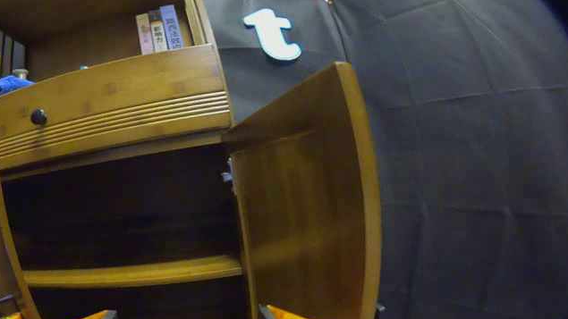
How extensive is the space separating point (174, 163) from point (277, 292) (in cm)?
57.9

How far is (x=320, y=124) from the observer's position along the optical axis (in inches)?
6.54

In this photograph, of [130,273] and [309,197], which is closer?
[309,197]

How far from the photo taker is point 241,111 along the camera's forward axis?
38.36 inches

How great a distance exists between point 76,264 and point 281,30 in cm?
115.3

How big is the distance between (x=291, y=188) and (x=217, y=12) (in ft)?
3.593

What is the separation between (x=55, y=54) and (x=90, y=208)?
1.917 feet

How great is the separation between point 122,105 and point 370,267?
1.246 feet

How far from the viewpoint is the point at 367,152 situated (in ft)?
0.451

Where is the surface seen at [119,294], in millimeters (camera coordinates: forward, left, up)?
(640, 449, -451)

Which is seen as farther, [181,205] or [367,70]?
[367,70]

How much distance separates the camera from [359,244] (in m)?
0.143

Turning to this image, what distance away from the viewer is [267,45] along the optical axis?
1.047 m

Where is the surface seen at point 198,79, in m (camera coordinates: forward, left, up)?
(0.386, 0.116, 0.134)

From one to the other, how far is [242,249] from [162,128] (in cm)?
22.8

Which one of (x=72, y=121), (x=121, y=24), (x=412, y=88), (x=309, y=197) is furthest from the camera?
(x=412, y=88)

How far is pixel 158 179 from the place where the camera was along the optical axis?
732 mm

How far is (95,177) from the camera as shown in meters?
0.674

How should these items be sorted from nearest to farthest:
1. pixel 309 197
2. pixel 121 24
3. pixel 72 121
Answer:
pixel 309 197 < pixel 72 121 < pixel 121 24

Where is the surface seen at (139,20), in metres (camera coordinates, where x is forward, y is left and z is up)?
(0.589, 0.329, 0.418)

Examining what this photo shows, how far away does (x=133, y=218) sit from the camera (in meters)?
0.699

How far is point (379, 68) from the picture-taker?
1044mm
